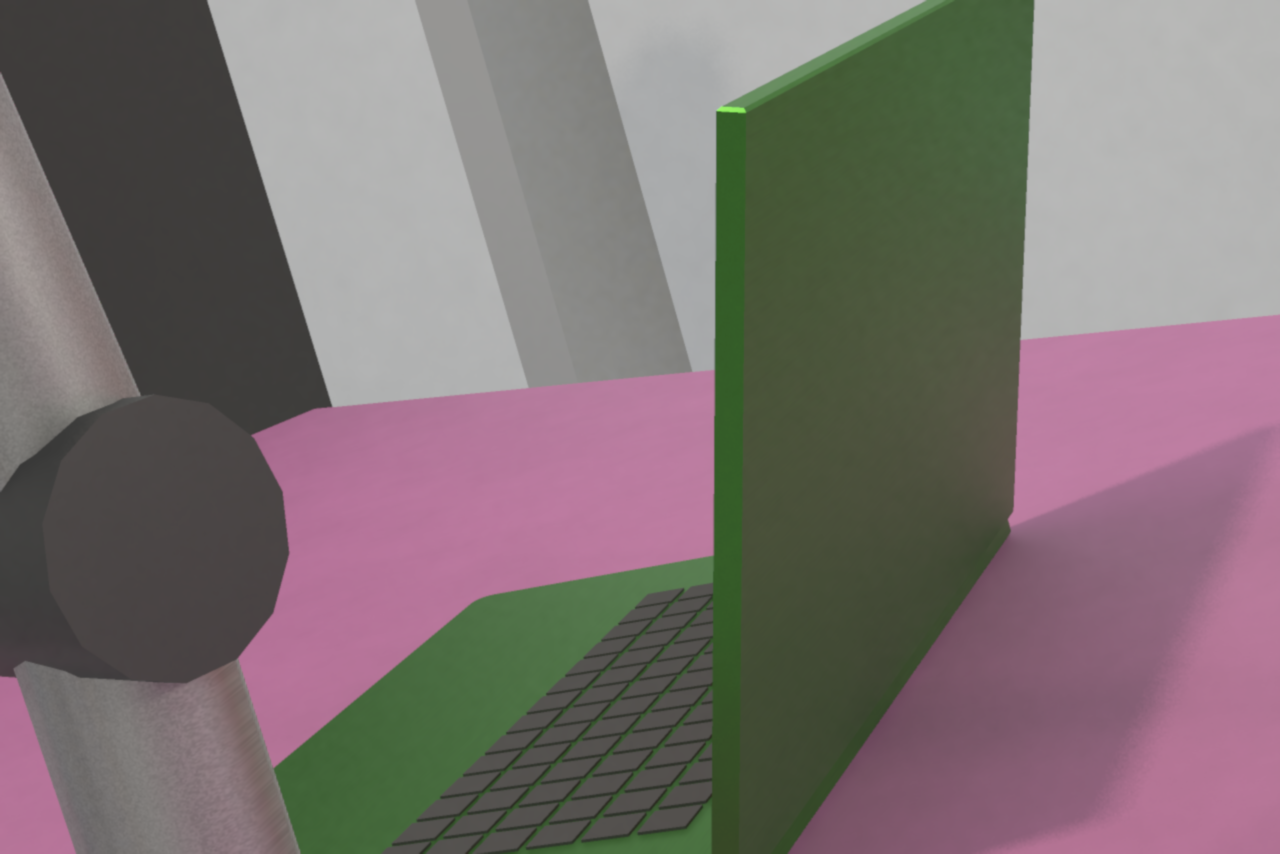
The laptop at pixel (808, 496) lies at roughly 75.8 centimetres from the camera.
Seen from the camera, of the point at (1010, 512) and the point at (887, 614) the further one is the point at (1010, 512).
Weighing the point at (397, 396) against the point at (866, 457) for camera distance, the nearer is the point at (866, 457).
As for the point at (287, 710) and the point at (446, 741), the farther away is the point at (287, 710).
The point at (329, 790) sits 92.5 centimetres from the camera.
